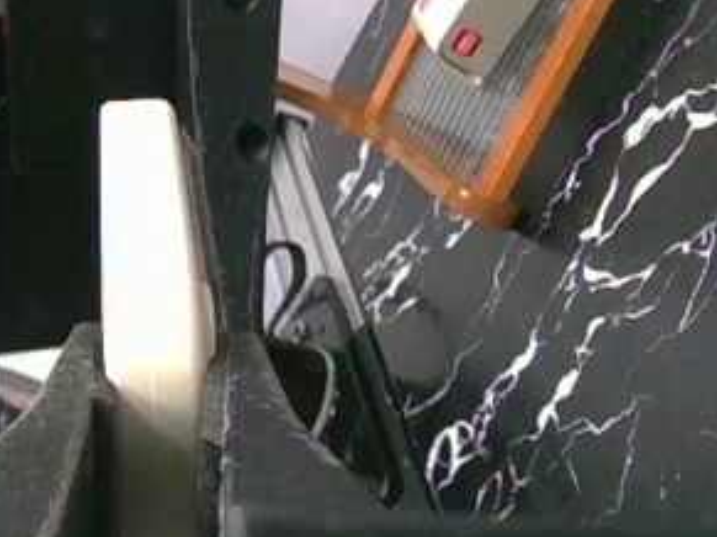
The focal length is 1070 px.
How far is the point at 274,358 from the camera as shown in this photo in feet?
1.971

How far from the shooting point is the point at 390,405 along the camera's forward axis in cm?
56.8

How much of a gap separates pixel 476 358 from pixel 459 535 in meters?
0.477

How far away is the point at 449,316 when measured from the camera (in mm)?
541

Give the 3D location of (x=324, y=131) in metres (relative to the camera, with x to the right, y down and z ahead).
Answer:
(-0.027, -0.100, 0.777)

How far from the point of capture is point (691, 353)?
390 millimetres

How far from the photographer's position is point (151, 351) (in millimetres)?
127

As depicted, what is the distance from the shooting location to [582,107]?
50.0cm

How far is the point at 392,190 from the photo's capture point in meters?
0.647

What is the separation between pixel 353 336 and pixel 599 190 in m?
0.205

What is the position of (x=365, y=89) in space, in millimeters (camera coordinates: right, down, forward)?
(3, -123, 739)

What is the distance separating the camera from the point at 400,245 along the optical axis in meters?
0.613

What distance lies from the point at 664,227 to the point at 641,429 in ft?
0.258

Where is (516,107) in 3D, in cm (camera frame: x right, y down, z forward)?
(7.2, -7.6, 51.2)

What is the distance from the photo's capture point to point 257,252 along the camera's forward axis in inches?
8.95

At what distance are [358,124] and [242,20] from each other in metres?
0.337
